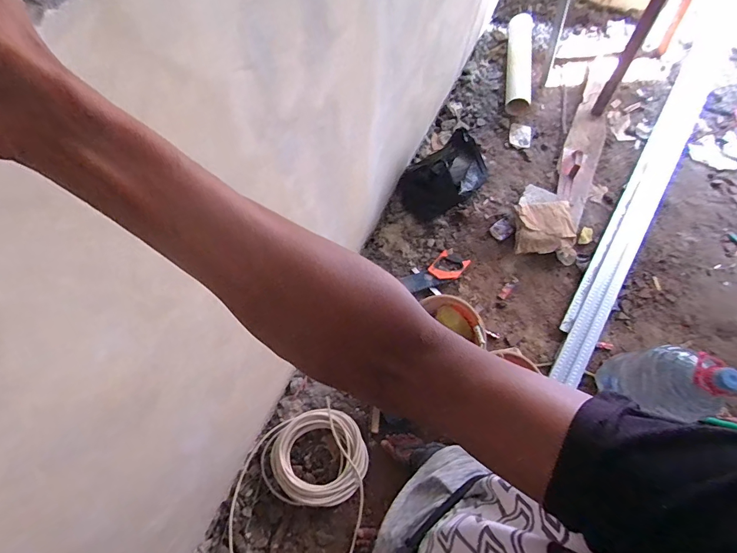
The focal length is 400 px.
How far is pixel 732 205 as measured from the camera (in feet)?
5.72

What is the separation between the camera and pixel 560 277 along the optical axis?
66.42 inches

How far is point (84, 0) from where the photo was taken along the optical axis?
12.13 inches

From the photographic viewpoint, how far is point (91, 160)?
19.3 cm

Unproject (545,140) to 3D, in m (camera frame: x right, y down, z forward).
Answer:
(0.848, -0.651, 1.929)

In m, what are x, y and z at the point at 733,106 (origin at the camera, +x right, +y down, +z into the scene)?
(1.759, -0.821, 1.938)

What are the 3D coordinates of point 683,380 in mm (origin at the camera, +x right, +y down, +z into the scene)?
(1000, 330, 1277)

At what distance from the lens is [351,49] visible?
77.0cm

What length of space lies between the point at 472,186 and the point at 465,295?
0.44 m

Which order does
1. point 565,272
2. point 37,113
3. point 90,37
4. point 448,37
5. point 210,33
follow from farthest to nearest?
point 565,272
point 448,37
point 210,33
point 90,37
point 37,113

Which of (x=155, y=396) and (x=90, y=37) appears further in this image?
(x=155, y=396)

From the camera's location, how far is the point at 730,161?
1.83 m

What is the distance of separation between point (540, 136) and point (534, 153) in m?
0.08

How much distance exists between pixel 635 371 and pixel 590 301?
1.001 ft

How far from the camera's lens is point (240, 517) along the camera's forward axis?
1311 millimetres

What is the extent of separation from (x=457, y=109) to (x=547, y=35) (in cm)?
81.4

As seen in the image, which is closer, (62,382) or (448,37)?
(62,382)

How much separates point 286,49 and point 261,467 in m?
1.27

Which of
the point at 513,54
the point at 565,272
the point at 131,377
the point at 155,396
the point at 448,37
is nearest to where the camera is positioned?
the point at 131,377

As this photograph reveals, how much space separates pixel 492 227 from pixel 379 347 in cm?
165.6

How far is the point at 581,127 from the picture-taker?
2010 millimetres

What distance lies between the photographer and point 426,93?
1589 millimetres

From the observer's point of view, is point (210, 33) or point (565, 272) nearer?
point (210, 33)
